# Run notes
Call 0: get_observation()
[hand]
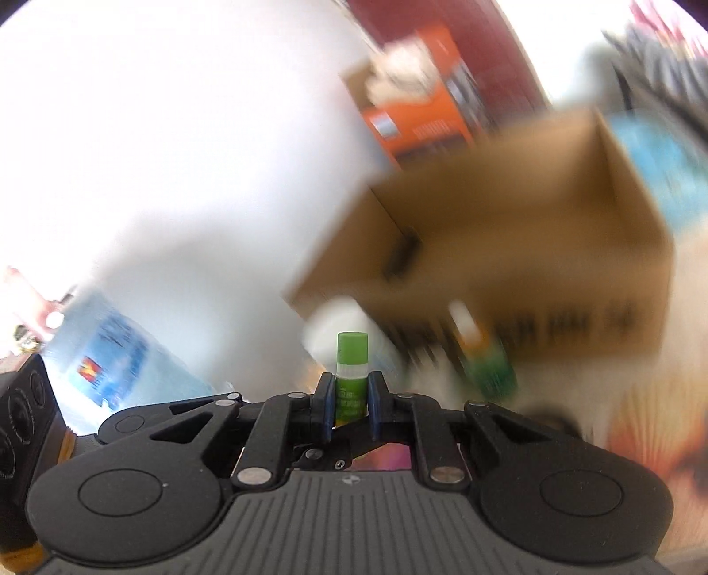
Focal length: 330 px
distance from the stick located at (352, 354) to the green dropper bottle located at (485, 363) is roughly 4.3 inches
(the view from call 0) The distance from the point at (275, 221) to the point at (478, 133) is 35.3 inches.
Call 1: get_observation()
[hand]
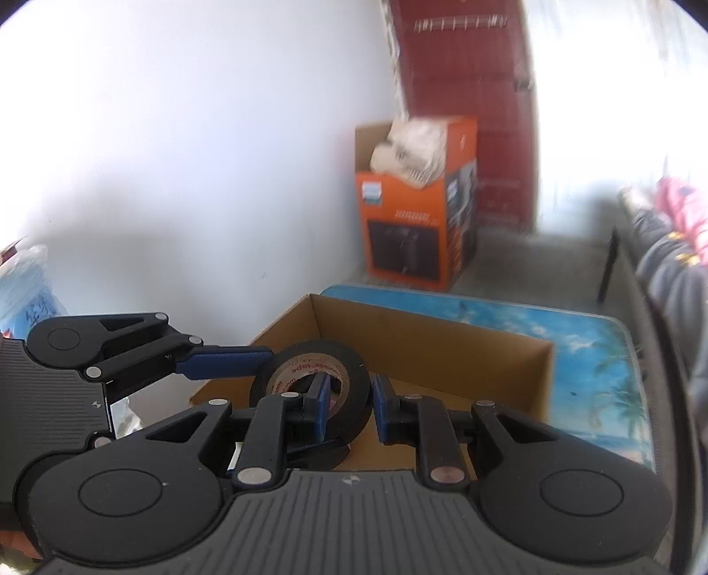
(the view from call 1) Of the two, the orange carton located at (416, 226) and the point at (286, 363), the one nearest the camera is the point at (286, 363).
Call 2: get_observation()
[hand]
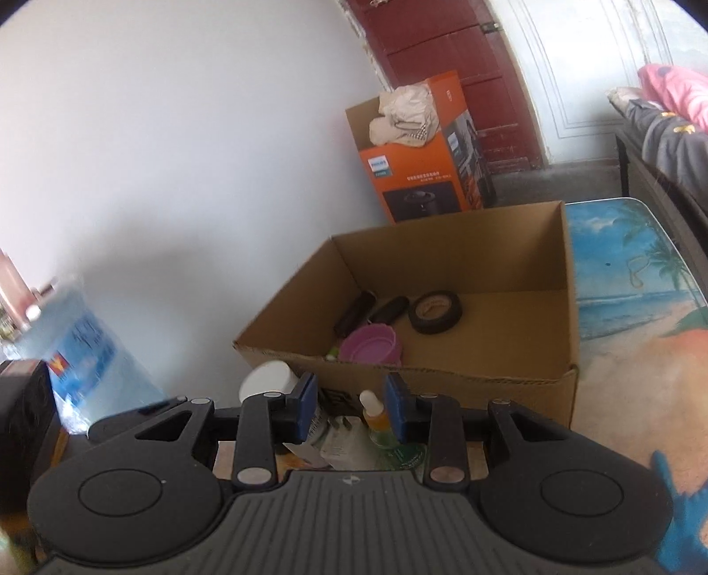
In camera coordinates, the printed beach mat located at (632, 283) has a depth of 10.7 inches.
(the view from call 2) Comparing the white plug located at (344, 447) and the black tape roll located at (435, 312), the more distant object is the black tape roll.
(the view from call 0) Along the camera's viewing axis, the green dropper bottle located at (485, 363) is 7.6 inches out.
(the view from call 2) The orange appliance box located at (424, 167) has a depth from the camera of 48.6 inches.
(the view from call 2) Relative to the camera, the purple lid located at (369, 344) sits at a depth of 15.3 inches.
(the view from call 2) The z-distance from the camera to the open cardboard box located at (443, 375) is 7.2 inches.
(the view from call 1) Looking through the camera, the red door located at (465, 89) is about 59.1 inches away.
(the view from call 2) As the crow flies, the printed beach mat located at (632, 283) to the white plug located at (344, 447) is 13.8 inches.
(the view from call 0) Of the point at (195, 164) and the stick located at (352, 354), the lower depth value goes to the stick located at (352, 354).
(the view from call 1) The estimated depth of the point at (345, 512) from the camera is 1.8 inches.
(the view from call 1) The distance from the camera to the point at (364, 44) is 52.7 inches.
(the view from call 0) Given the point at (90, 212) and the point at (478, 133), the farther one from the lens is the point at (478, 133).
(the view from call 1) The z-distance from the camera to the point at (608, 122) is 45.2 inches.
